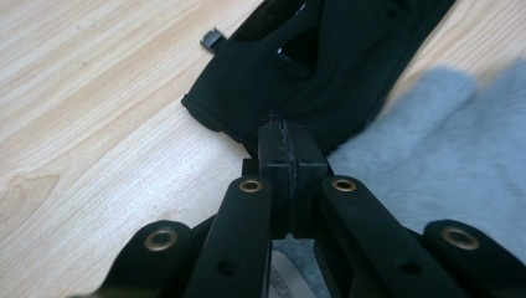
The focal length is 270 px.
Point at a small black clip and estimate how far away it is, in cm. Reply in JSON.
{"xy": [213, 39], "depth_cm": 16.7}
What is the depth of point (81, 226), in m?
0.143
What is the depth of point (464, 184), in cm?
13.6
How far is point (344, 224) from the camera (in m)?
0.062
